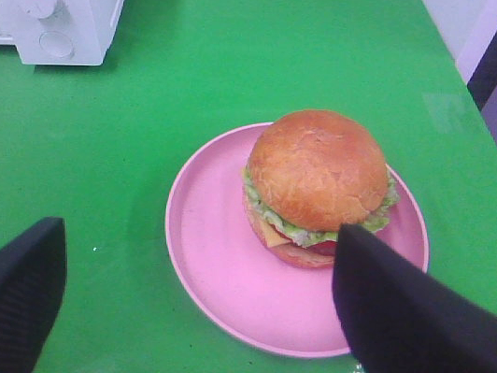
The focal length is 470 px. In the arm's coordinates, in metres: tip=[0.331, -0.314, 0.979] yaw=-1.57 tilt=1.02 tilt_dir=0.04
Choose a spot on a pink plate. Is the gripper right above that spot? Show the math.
Pink plate: at (214, 251)
Spot straight below the gripper: below the image
Gap right in the image ≈ -0.003 m
Gap up in the image ≈ 0.097 m
Image right, in the arm's axes = (cos(yaw), sin(yaw)) = (cos(-1.57), sin(-1.57)) = (0.001, -1.000)
Image up, in the arm's axes = (-sin(yaw), cos(yaw)) = (1.000, 0.001)
Move = gap right × image right + gap up × image up = -0.003 × (0.001, -1.000) + 0.097 × (1.000, 0.001) = (0.097, 0.003) m
New position = tip + move = (0.331, -0.314) + (0.097, 0.003) = (0.428, -0.311) m
Distance to move = √(0.097² + 0.003²) = 0.097 m
Lined up (within 0.02 m)? 0.097 ≥ 0.02, so no
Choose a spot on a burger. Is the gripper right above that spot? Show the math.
Burger: at (317, 171)
Spot straight below the gripper: below the image
Gap right in the image ≈ 0.067 m
Gap up in the image ≈ 0.114 m
Image right, in the arm's axes = (cos(yaw), sin(yaw)) = (cos(-1.57), sin(-1.57)) = (0.001, -1.000)
Image up, in the arm's axes = (-sin(yaw), cos(yaw)) = (1.000, 0.001)
Move = gap right × image right + gap up × image up = 0.067 × (0.001, -1.000) + 0.114 × (1.000, 0.001) = (0.114, -0.067) m
New position = tip + move = (0.331, -0.314) + (0.114, -0.067) = (0.445, -0.381) m
Distance to move = √(0.114² + (-0.067)²) = 0.132 m
Lined up (within 0.02 m)? 0.132 ≥ 0.02, so no
